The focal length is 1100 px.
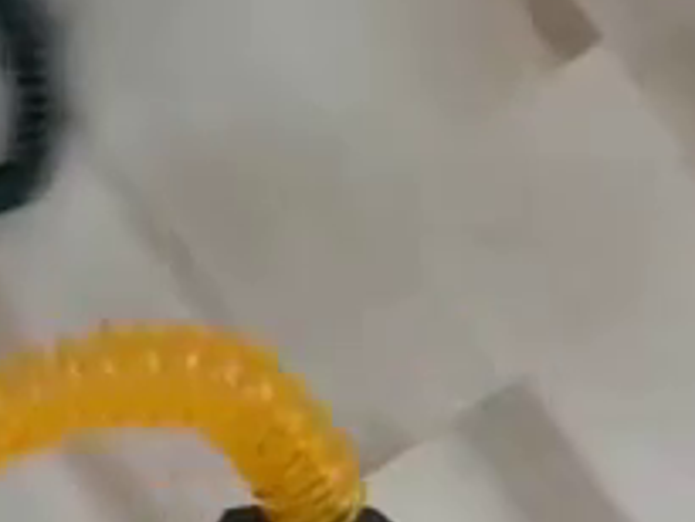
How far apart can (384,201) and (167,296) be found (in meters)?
0.046

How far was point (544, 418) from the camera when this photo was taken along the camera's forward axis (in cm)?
21.9

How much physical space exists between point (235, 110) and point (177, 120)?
0.011m

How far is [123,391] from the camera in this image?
0.348 ft

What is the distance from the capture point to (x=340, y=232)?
0.702ft

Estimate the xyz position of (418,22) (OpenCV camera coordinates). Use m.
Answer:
(0.012, -0.043, 0.208)

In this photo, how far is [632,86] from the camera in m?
0.209

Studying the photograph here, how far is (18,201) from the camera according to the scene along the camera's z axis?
0.693ft

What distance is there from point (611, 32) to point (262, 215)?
0.070m

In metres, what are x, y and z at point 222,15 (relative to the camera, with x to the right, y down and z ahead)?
(-0.024, -0.045, 0.209)

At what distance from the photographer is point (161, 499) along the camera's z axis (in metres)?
0.223

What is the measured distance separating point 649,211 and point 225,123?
8.0 cm

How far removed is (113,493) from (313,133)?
84 millimetres

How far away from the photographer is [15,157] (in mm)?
211

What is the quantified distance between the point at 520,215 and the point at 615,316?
0.026 meters

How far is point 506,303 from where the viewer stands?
0.706 feet

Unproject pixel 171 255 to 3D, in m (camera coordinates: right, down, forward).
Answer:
(-0.035, -0.001, 0.216)

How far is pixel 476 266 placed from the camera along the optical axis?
21.4 centimetres
